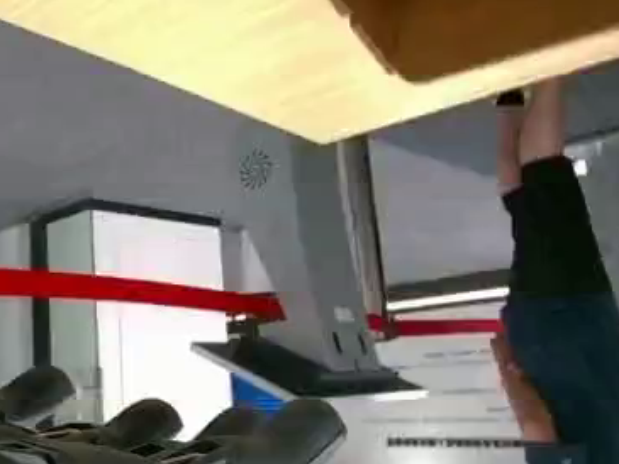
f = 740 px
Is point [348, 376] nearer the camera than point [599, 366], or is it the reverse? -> point [348, 376]
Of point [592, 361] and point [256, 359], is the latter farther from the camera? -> no
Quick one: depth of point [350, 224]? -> 5 ft
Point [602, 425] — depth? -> 6 ft
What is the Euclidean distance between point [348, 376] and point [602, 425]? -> 2 ft
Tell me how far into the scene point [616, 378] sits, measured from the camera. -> 6 ft
